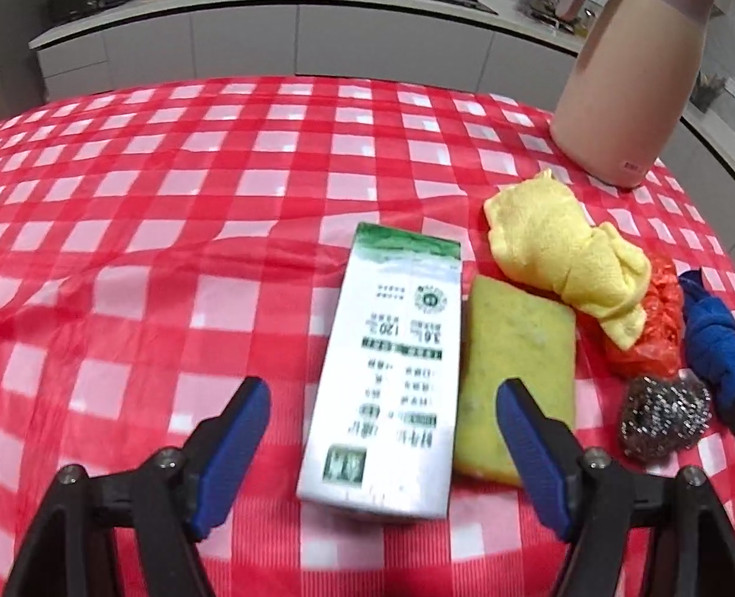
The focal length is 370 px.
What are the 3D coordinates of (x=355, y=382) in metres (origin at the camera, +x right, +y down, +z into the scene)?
(-0.004, 0.031, 0.136)

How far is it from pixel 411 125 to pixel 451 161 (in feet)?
0.205

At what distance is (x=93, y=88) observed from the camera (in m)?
1.152

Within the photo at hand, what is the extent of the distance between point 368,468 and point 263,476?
0.181 feet

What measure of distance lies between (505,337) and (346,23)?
1426 mm

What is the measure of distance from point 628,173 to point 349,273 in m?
0.326

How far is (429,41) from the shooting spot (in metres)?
1.190

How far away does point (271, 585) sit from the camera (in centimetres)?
11.5

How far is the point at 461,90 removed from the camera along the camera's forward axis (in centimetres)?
138.2

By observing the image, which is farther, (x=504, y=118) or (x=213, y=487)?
(x=504, y=118)

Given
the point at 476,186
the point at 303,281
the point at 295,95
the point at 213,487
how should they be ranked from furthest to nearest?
the point at 295,95
the point at 476,186
the point at 303,281
the point at 213,487

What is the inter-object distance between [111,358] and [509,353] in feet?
0.666

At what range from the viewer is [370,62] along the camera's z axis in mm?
1266

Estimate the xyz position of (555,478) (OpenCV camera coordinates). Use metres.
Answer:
(0.042, 0.042, 0.069)

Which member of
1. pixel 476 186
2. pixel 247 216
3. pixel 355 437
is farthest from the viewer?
pixel 476 186

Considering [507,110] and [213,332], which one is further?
[507,110]

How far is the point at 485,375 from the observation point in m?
0.159

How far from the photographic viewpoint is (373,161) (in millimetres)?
276

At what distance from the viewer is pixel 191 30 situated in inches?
41.67

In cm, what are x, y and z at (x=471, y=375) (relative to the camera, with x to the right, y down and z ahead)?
(4.6, 3.5, 15.8)

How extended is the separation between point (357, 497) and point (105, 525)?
0.261ft

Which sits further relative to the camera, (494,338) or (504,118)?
(504,118)

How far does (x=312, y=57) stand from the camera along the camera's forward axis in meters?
1.238
